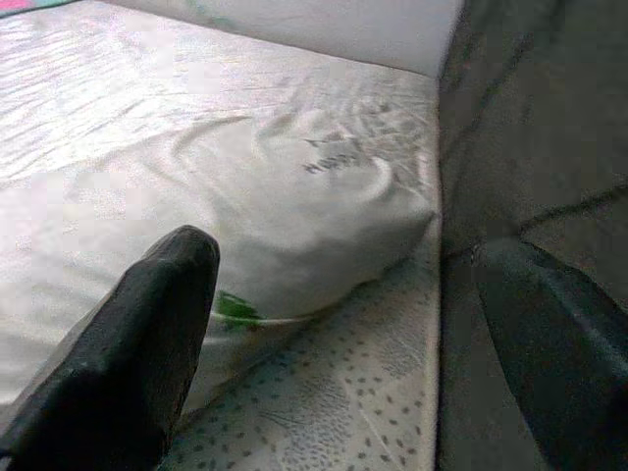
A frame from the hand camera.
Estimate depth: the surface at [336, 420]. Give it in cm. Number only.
38.7
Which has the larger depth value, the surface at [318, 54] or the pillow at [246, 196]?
surface at [318, 54]
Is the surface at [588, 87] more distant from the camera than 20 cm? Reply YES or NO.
YES
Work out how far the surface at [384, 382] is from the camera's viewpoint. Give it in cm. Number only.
42.4
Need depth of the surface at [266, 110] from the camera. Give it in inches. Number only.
34.3
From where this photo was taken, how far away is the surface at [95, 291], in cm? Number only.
29.1
